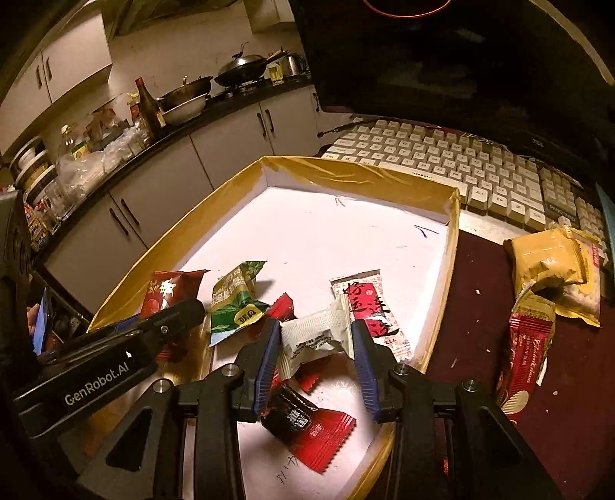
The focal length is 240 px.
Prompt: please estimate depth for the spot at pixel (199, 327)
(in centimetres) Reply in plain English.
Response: The z-distance from the camera to the spot at pixel (199, 327) is 15.4 cm.

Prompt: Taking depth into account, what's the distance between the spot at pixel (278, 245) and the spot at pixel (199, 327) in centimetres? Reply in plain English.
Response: A string stretched from the spot at pixel (278, 245) to the spot at pixel (199, 327) would measure 10.2 cm.

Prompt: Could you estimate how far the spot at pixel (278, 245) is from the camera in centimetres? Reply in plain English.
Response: The distance from the camera to the spot at pixel (278, 245) is 21.5 cm.

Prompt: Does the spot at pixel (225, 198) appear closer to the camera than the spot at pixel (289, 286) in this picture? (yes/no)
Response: No

